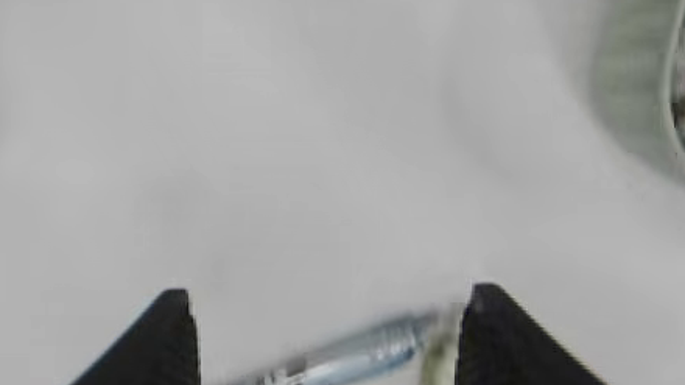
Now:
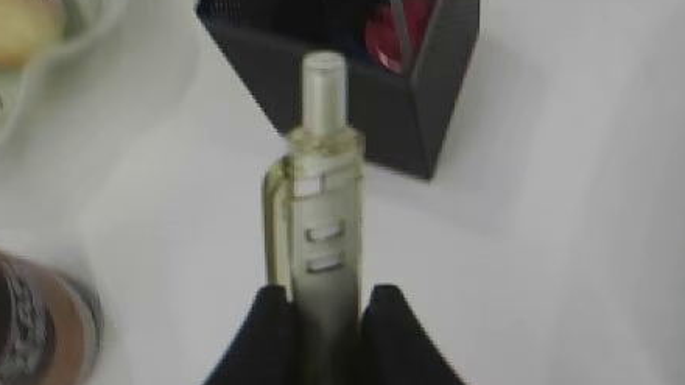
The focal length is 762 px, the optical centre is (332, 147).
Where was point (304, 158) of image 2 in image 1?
moved
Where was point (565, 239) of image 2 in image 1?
out of view
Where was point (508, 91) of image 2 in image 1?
out of view
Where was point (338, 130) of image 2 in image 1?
moved
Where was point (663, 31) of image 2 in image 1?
out of view
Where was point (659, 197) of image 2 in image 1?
out of view
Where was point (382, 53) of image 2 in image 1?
out of view
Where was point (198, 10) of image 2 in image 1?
out of view
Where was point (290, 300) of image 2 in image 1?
on the gripper
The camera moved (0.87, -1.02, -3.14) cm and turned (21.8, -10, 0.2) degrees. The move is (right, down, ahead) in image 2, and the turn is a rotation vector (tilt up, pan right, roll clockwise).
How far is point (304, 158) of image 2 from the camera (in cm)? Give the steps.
Match in image 1: it moved, so can't triangulate
Depth by eye ≈ 10.1 cm
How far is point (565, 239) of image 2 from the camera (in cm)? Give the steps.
Match in image 1: out of view, so can't triangulate
Depth by eye ≈ 30.3 cm
